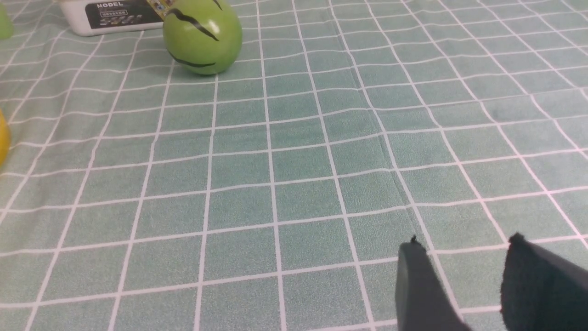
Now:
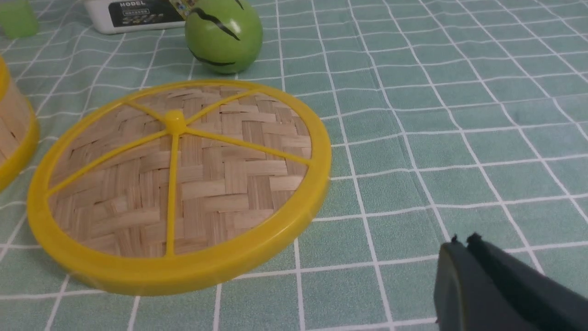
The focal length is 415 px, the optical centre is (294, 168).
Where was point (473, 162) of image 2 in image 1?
[452, 160]
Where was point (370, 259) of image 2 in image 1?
[351, 259]
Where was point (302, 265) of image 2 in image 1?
[283, 268]
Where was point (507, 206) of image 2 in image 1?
[486, 203]
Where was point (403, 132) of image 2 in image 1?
[384, 131]
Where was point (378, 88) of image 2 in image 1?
[359, 87]
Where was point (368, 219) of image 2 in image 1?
[349, 219]
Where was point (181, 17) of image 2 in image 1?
[160, 18]
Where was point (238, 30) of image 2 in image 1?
[216, 31]
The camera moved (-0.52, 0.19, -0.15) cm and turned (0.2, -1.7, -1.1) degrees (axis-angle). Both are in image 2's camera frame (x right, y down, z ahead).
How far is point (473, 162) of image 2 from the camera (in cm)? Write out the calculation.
Same point in image 1: (452, 160)
Lens distortion: small
Corrected for the turn = (452, 160) rotated by (-0.2, 1.7, 1.1) degrees = (466, 165)
Disparity in x = 466 − 473 = -7 px, too small to triangulate
Depth ≈ 32.2 cm
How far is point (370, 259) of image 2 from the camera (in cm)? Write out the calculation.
Same point in image 1: (351, 259)
Lens distortion: small
Corrected for the turn = (351, 259) rotated by (-0.2, 1.7, 1.1) degrees = (362, 262)
Disparity in x = 362 − 370 = -8 px, too small to triangulate
Depth ≈ 26.4 cm
